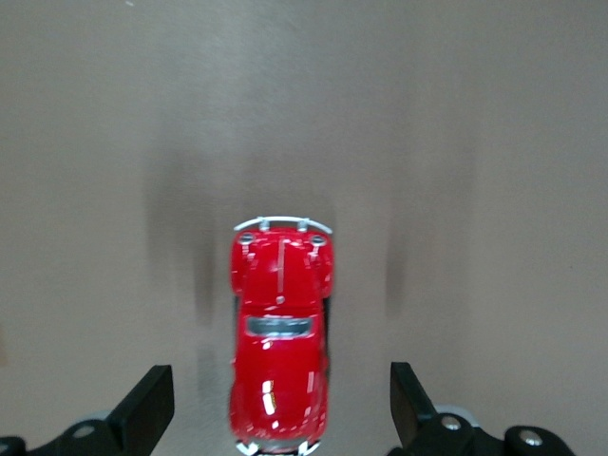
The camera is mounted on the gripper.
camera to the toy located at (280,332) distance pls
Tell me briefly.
In camera coordinates, the toy located at (280,332) has a depth of 15.0cm.
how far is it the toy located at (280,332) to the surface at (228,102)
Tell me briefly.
The 3D distance between the toy located at (280,332) and the surface at (228,102) comes to 10.5cm.
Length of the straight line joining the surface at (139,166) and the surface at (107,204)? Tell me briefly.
The real-world distance between the surface at (139,166) and the surface at (107,204) is approximately 2.3cm.
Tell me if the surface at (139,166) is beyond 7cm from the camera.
yes
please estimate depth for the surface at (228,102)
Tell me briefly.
The surface at (228,102) sits 16.7cm from the camera.
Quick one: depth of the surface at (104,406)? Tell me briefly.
The camera is separated from the surface at (104,406) by 18.0cm.
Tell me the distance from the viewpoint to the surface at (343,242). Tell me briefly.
The z-distance from the camera to the surface at (343,242) is 17.7cm.
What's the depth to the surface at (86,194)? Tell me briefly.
Measured from the camera, the surface at (86,194) is 16.9cm away.
